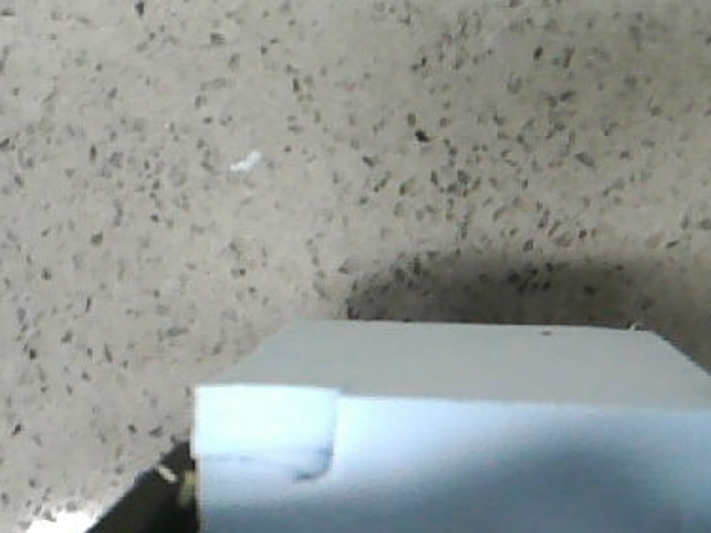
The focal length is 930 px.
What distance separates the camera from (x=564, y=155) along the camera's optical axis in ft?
0.584

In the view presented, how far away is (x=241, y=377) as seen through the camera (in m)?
0.097

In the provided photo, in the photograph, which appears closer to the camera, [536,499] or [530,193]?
[536,499]

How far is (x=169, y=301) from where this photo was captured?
0.184 m

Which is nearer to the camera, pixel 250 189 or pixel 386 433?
pixel 386 433

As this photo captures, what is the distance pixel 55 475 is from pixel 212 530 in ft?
0.331

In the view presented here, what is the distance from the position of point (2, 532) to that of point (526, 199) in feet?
0.385

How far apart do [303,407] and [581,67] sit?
0.371ft

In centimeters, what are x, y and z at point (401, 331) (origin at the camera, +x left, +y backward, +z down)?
(-0.7, -13.0, 0.9)

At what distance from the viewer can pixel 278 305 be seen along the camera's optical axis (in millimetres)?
182

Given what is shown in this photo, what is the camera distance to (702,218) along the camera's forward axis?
174mm

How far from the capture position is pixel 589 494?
0.290ft

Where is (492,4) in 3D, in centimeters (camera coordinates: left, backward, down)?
(-2.7, -18.2, -5.2)

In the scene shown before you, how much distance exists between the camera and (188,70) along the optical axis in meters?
0.187

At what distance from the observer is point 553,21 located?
0.180 m

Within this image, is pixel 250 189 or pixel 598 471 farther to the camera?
pixel 250 189

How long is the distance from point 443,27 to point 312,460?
114mm

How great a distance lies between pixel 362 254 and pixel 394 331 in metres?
0.052

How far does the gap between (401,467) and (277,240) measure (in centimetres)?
9.8

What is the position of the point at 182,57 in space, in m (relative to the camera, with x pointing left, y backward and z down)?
(0.034, -0.187, -0.041)

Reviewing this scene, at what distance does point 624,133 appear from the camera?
0.581 ft
